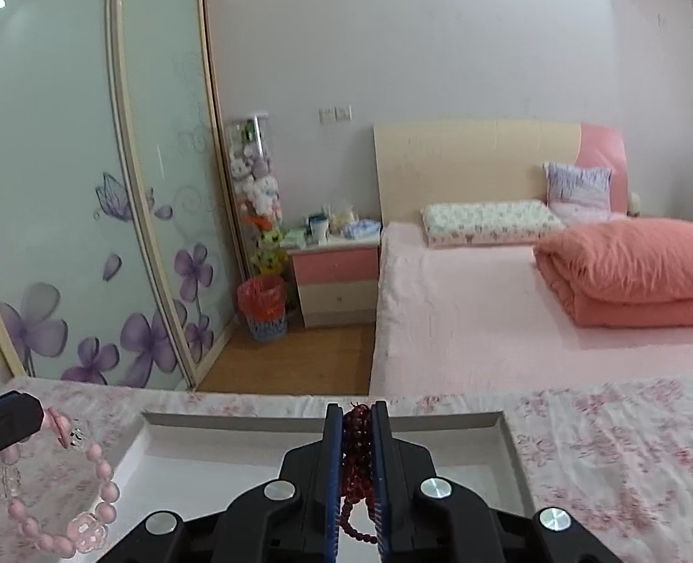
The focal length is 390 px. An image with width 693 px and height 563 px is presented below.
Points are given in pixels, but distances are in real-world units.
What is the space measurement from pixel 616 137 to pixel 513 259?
1.24m

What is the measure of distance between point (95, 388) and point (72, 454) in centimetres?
13.4

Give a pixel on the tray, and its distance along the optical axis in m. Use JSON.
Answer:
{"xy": [457, 448], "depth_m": 0.274}

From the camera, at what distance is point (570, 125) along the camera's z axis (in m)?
1.80

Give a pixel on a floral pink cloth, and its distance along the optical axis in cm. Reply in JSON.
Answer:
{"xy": [670, 474], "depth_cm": 19.7}

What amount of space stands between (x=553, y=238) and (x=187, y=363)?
5.313 feet

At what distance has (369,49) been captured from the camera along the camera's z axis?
6.124 feet

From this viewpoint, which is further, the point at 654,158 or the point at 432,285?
the point at 654,158

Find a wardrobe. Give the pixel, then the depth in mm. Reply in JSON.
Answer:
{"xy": [44, 193], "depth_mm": 921}

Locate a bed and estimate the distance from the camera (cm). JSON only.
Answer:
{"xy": [545, 318], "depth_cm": 104.3}

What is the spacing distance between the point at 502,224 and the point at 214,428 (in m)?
1.61

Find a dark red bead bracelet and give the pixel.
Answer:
(355, 467)

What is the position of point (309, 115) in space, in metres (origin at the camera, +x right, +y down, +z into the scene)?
(-0.211, -0.946, 2.044)

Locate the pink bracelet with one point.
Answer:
(98,503)

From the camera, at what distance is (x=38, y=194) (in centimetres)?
89.4

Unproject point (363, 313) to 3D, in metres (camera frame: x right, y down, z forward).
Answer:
(0.092, 0.167, 2.025)

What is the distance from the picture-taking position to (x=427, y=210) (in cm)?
193.7

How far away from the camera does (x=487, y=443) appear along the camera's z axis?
0.27 metres

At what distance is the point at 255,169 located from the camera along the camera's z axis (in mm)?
1984

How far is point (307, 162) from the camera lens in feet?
7.04

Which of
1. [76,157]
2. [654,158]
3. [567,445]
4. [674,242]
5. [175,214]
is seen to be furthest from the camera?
[654,158]

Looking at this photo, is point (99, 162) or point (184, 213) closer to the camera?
point (99, 162)

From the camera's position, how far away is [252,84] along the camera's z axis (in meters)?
2.00
